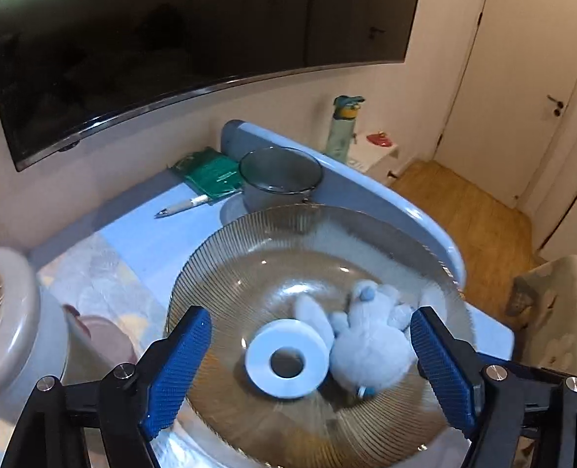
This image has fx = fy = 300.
In the real scene, the spot at (163, 13) and the spot at (518, 306) are separated by 163.3 cm, point to point.
Seen from the camera, the spot at (163, 13) lies at a depth of 23.2 cm.
Looking at the spot at (173, 18) and the spot at (237, 106), the one further back is the spot at (237, 106).
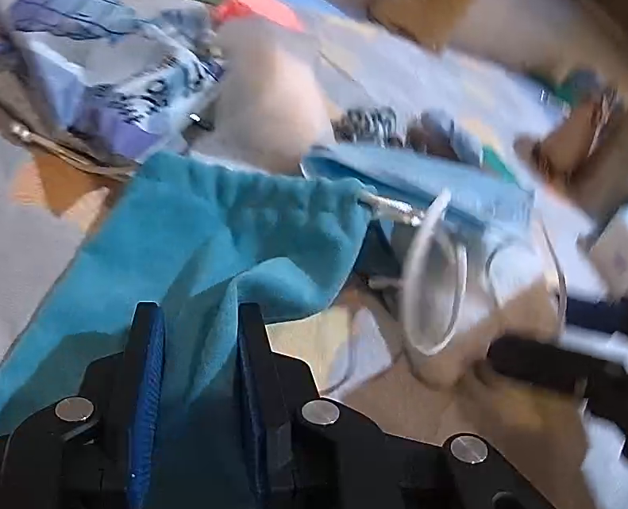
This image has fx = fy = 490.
In the real scene, the spot at (145, 459) and the spot at (79, 279) are separated by 7.7 cm, point to point.
Seen from the camera, the spot at (448, 24) lies at a depth of 45.0 cm.
Looking at the spot at (382, 334) and the spot at (82, 80), the one further back is the spot at (382, 334).
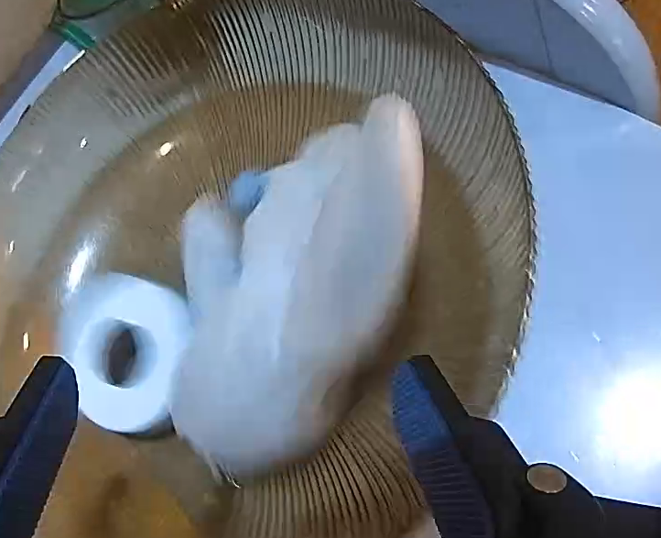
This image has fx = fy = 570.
In the real scene, the spot at (600, 235) and the spot at (602, 400) are separated by 6.6 cm, point to point.
Seen from the camera, the spot at (226, 236) lies at a depth of 22.2 cm.
Looking at the spot at (16, 4) and the spot at (623, 448), the one further back is the spot at (16, 4).
